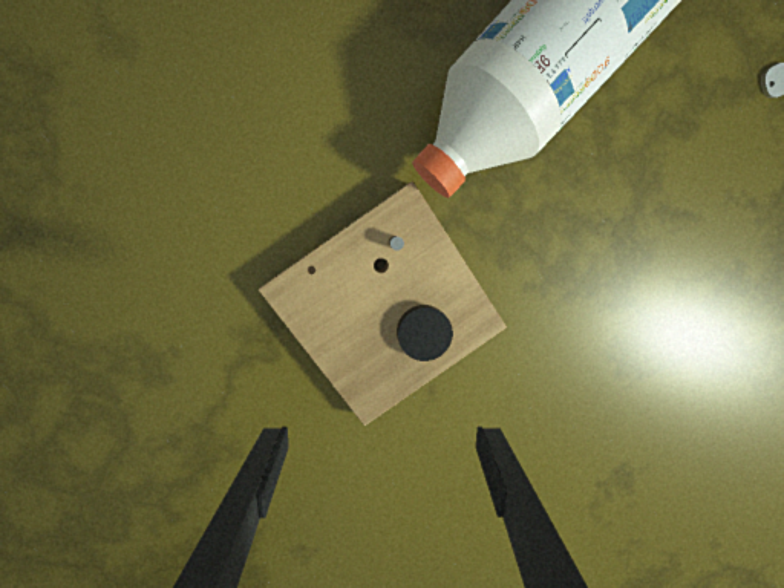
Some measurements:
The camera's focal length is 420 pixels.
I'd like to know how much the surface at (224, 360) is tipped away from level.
Approximately 0°
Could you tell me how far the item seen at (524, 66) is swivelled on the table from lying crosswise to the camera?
Approximately 47°
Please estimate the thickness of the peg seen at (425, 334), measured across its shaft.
Approximately 4 cm
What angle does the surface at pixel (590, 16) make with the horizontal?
Approximately 0°
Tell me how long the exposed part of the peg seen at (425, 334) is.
Approximately 1 cm
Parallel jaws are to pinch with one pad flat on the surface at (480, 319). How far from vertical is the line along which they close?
Approximately 0°
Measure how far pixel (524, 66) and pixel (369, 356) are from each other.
Approximately 19 cm
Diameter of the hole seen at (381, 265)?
Approximately 1 cm
